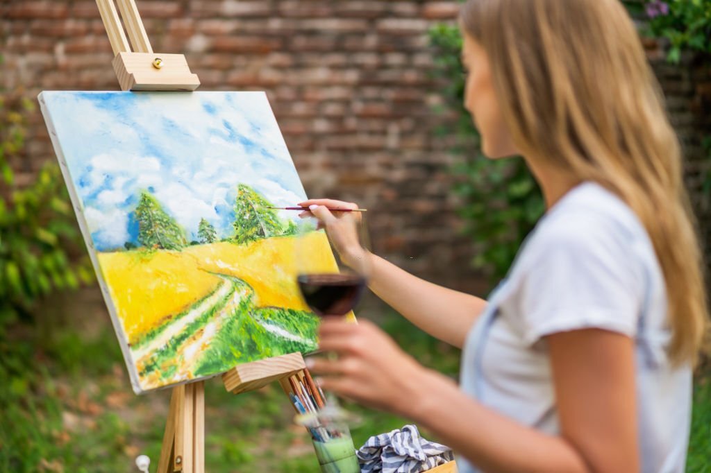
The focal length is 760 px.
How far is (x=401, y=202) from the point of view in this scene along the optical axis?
4.11 meters

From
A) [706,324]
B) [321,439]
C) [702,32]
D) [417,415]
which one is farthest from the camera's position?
[702,32]

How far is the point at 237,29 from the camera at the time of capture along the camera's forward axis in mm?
3916

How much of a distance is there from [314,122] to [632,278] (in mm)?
3194

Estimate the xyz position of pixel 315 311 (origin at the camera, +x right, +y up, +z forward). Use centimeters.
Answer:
(-6, -11, 117)

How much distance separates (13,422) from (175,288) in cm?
169

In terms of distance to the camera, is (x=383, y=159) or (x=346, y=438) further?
(x=383, y=159)

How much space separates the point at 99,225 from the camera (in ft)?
5.31

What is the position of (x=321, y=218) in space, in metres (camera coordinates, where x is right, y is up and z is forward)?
(-0.08, 0.04, 1.76)

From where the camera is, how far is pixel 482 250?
4137 millimetres

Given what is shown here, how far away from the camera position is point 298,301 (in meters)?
1.81

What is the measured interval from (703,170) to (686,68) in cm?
53

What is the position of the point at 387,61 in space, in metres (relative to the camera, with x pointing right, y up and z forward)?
(0.17, 0.93, 4.01)

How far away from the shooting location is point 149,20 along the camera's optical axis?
385cm

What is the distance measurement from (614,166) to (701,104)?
3.27 metres

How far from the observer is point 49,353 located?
3771mm

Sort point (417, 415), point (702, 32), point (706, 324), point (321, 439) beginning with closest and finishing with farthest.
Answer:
point (417, 415) → point (706, 324) → point (321, 439) → point (702, 32)

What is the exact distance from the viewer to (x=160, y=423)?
338 centimetres

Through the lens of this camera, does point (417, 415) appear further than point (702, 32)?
No

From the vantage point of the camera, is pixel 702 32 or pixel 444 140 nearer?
pixel 702 32

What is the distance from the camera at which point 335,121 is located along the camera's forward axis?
4.05 meters

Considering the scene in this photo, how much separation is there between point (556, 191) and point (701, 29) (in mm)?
2614

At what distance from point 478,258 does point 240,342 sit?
237 centimetres
